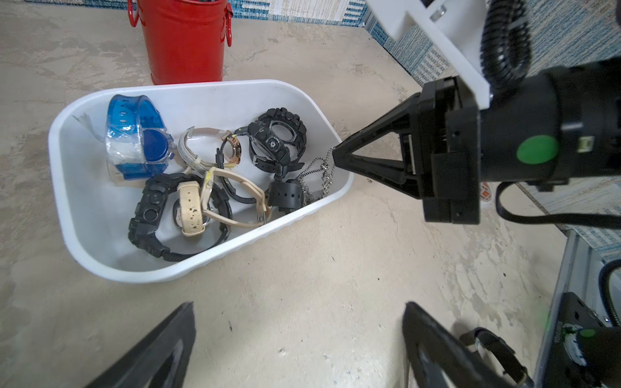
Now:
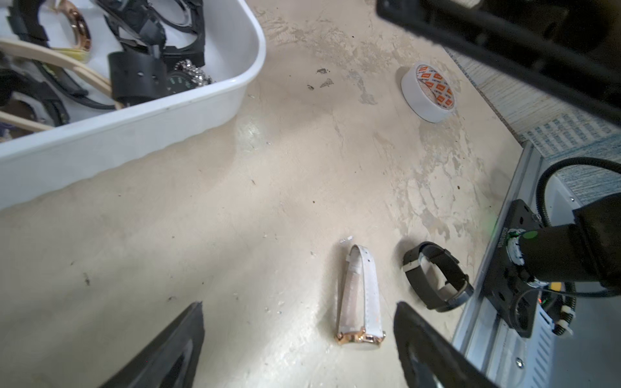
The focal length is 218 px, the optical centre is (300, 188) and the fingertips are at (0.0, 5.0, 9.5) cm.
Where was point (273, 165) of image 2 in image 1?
[346, 245]
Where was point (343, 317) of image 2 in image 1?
out of view
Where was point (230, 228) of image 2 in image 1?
[318, 296]
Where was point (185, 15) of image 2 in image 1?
[291, 135]
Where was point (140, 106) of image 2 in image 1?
[291, 214]
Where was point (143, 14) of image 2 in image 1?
[284, 150]
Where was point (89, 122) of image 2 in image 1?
[269, 225]
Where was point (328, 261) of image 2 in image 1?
[393, 335]
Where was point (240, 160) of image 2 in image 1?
[323, 240]
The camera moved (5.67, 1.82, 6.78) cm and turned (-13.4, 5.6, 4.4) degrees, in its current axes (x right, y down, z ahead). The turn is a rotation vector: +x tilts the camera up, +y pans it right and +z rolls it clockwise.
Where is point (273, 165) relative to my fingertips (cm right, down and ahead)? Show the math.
In image 1: (346, 245)
Lens distortion: small
Without the rotation = (346, 245) rotated by (13.4, -5.6, -4.4) degrees = (325, 190)
Disparity in x = 325 - 273 = 52 px
Pixels from centre = 325 - 300 = 25 px
Depth = (focal length × move right - pixels from centre × move ahead) / disparity = (218 × 5.67 - 25 × 6.78) / 52 = (1236.06 - 169.5) / 52 = 1066.56 / 52 = 20.5 cm
Right of the camera ≈ -2.5 cm
Down from the camera ≈ -2.0 cm
From the fingertips = (right, down, depth) - fingertips = (-2.5, -2.0, 20.5) - (0.0, 5.0, 9.5) = (-2.5, -7.0, 11.0) cm
Would the fingertips close on that exact spot? no
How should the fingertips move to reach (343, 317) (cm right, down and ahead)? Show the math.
In image 1: out of view, so can't triangulate
Depth by eye ≈ 17.3 cm
Right of the camera ≈ 3.5 cm
Down from the camera ≈ 9.6 cm
From the fingertips = (right, down, depth) - fingertips = (3.5, 9.6, 17.3) - (0.0, 5.0, 9.5) = (3.5, 4.6, 7.8) cm
Would the fingertips close on that exact spot? no
